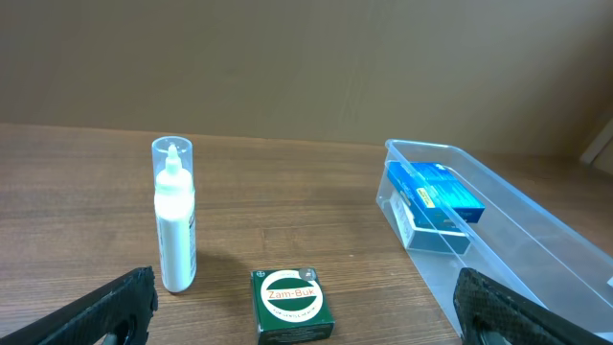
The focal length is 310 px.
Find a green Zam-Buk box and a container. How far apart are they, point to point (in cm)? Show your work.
Green Zam-Buk box: pixel (294, 320), depth ≈ 25.6 cm
Container: pixel (529, 252), depth ≈ 35.7 cm
Offset across the image ≈ 27.0 cm
Depth offset = 35.7 − 25.6 = 10.1 cm
Distance = √(offset across the image² + depth offset²) = √(27.0² + 10.1²) = 28.8 cm
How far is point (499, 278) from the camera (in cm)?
23.8
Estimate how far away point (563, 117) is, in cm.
78.6
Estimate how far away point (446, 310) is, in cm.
32.0
